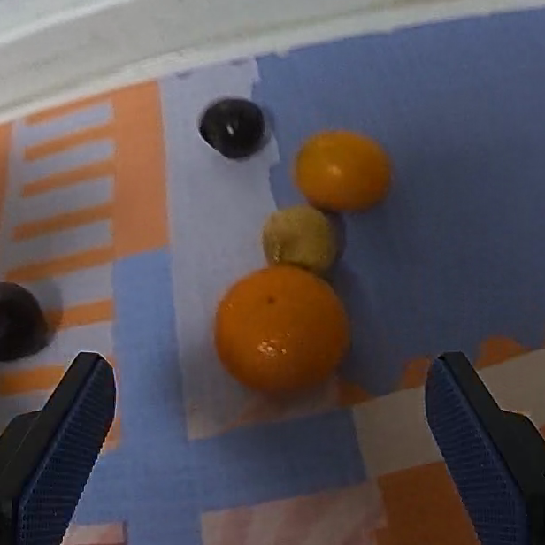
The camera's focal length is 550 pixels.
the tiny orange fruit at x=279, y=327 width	4 cm
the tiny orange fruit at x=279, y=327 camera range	15 cm
